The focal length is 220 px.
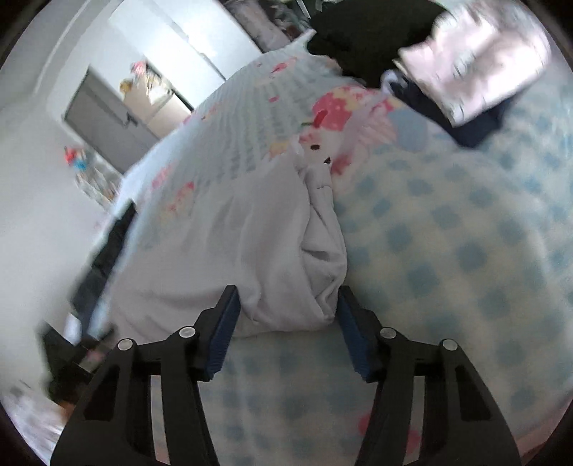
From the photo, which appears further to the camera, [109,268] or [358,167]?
[109,268]

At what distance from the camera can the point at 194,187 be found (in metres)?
0.380

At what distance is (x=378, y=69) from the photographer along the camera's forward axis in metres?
0.215

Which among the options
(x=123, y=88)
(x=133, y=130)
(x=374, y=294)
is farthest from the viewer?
(x=133, y=130)

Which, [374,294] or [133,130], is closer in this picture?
[374,294]

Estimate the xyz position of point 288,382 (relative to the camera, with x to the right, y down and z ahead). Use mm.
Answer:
(2, 92, 113)

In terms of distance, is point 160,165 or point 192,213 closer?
point 192,213

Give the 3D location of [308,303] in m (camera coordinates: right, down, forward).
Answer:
(0.011, 0.036, 0.108)

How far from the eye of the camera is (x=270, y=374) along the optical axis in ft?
0.401

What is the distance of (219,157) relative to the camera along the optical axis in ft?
1.287

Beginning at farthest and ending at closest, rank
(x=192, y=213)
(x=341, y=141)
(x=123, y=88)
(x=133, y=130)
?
(x=133, y=130) > (x=123, y=88) > (x=192, y=213) > (x=341, y=141)

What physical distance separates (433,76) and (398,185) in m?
0.149

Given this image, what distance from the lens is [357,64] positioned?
0.245 meters

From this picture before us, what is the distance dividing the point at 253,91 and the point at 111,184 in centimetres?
268.7

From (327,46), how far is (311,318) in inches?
16.12

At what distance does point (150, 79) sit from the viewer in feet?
4.491

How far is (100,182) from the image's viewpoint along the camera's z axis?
199.1 cm

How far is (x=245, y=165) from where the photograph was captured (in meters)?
0.304

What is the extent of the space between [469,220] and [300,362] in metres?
0.129

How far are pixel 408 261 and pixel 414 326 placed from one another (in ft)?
0.117

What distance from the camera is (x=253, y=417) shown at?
0.357 feet

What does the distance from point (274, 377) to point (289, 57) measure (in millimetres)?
936

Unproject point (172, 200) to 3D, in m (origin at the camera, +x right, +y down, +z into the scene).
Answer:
(-0.248, -0.071, 0.430)
